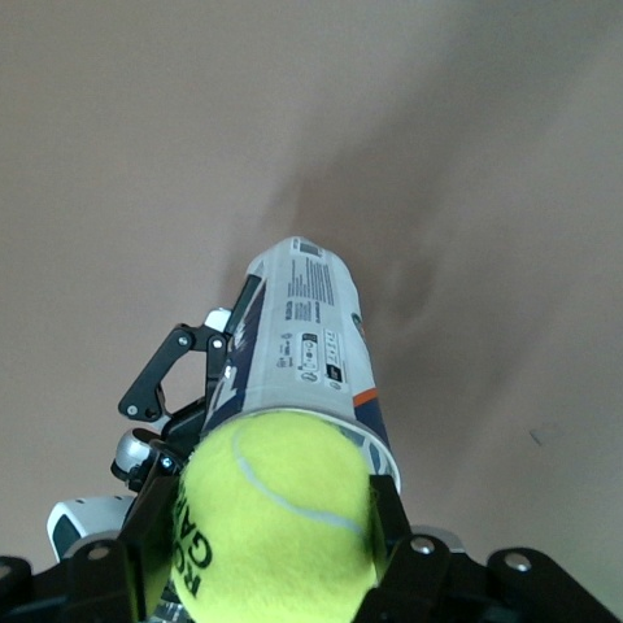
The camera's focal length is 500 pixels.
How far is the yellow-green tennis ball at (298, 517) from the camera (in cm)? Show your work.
True size ≈ 5.4 cm
Edges: (174, 517), (369, 517)
Apparent size = 369 - 174 = 195 px
Distance = focal length * true size / apparent size = 500 * 5.4 / 195 = 13.8 cm
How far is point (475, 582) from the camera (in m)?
0.11
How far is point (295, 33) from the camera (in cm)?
33.6
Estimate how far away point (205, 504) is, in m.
0.13
